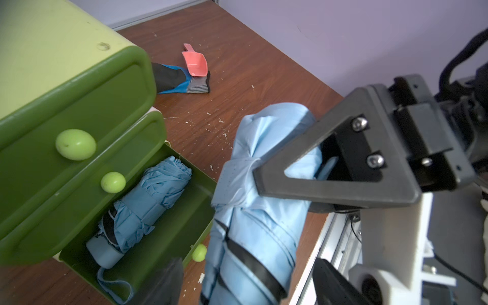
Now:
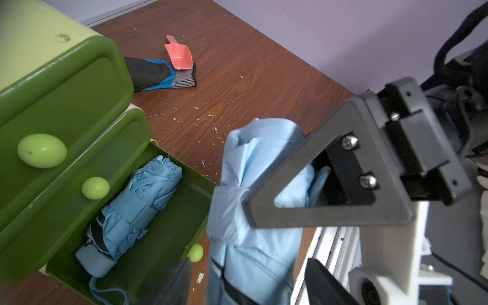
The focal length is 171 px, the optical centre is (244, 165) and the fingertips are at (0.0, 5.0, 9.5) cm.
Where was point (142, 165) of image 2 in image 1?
[155, 164]
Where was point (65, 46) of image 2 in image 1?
[105, 54]
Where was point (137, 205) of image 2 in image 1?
[148, 202]
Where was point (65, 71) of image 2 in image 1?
[103, 76]
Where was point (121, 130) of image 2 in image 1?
[141, 130]
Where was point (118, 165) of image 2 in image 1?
[134, 162]
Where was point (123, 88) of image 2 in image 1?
[147, 92]
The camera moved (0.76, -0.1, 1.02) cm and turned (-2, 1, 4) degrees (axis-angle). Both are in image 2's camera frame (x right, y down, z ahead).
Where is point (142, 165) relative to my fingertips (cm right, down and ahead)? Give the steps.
In image 1: (155, 164)
Lens distortion: small
Corrected for the turn = (155, 164) rotated by (2, -1, -4) degrees = (151, 164)
Parallax in x = 151 - 142 = 9 px, too small to triangulate
Depth ≈ 27.7 cm
Right of the camera = (x - centre x) × depth / focal length = (142 - 244) × 27.7 / 171 = -16.5 cm
Down from the camera = (y - centre y) × depth / focal length = (165 - 165) × 27.7 / 171 = 0.0 cm
Offset = (right, down, depth) - fingertips = (-16.5, 0.0, 27.7) - (0.0, 5.0, 9.5) = (-16.5, -5.0, 18.2) cm
Between the fingers? no
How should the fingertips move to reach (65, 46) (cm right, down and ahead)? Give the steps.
In image 1: (105, 54)
Lens distortion: small
Corrected for the turn = (105, 54) rotated by (2, -1, -4) degrees = (89, 54)
Parallax in x = 89 - 65 = 24 px
Pixels from centre = 89 - 244 = -155 px
Depth = (focal length × move right - pixels from centre × move ahead) / parallax = (171 × 0.76 - (-155) × 1.02) / 24 = (129.96 - (-158.1)) / 24 = 288.06 / 24 = 12.0 cm
Right of the camera ≈ -12.5 cm
Down from the camera ≈ -7.8 cm
Offset = (right, down, depth) - fingertips = (-12.5, -7.8, 12.0) - (0.0, 5.0, 9.5) = (-12.5, -12.8, 2.5) cm
Between the fingers? no
